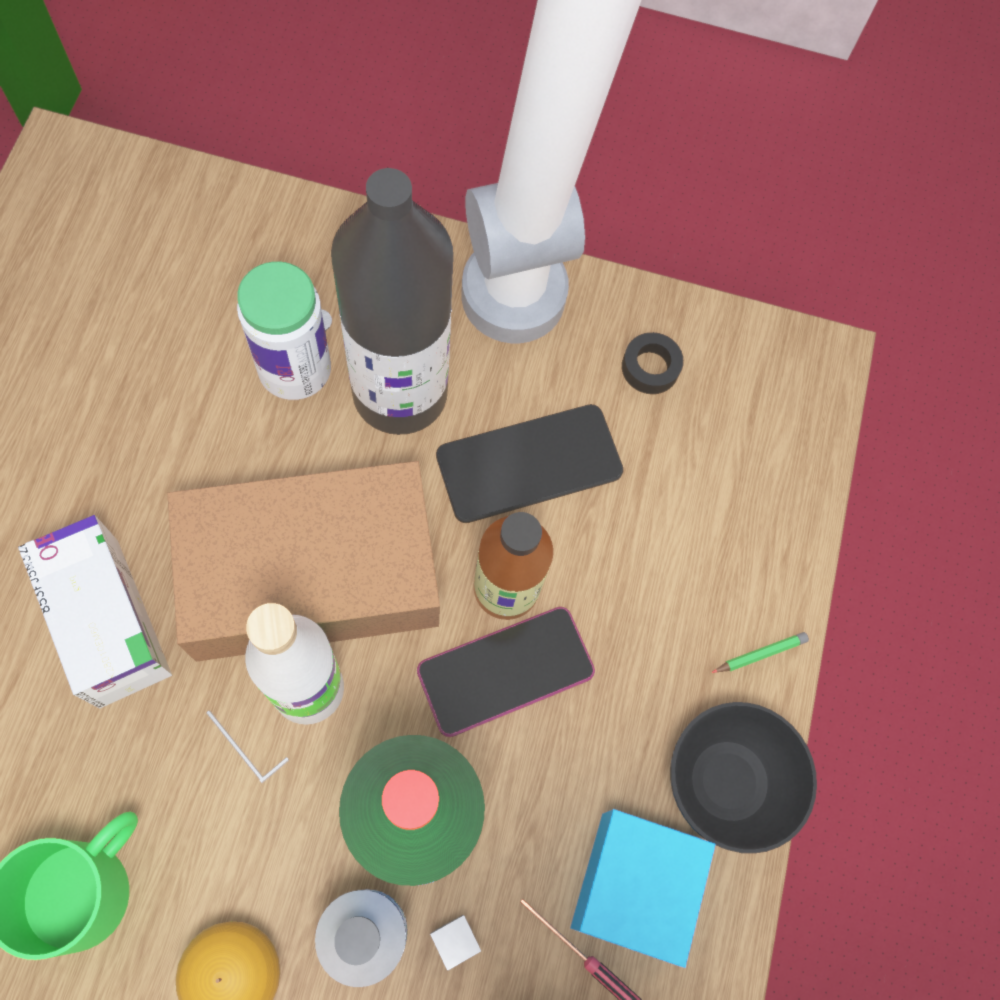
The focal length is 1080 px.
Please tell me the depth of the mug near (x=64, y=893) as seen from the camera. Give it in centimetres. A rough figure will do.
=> 84
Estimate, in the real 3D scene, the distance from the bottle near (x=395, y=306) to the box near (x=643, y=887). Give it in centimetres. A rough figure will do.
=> 47
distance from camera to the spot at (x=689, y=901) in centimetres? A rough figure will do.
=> 81
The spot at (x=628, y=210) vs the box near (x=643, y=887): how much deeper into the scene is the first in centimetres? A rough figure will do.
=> 138
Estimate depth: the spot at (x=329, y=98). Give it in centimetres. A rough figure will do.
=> 224
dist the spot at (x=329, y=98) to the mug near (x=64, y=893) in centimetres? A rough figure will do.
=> 180
